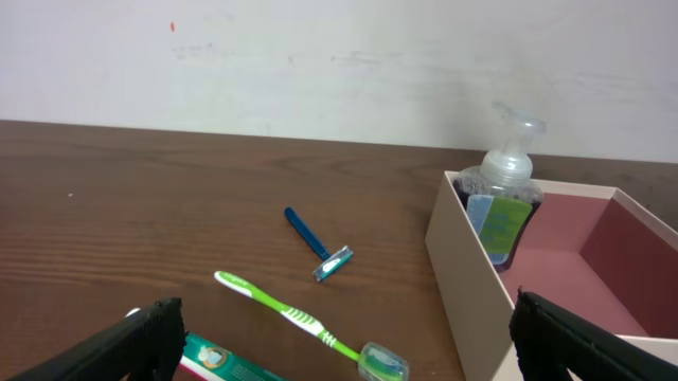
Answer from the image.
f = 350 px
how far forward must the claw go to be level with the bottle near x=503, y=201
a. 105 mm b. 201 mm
b. 201 mm
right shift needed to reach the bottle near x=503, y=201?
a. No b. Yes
b. Yes
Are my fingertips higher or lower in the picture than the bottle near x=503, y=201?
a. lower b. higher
a. lower
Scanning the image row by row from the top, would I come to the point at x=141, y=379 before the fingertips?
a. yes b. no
b. no
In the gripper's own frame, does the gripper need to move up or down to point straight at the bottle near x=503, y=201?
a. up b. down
b. down
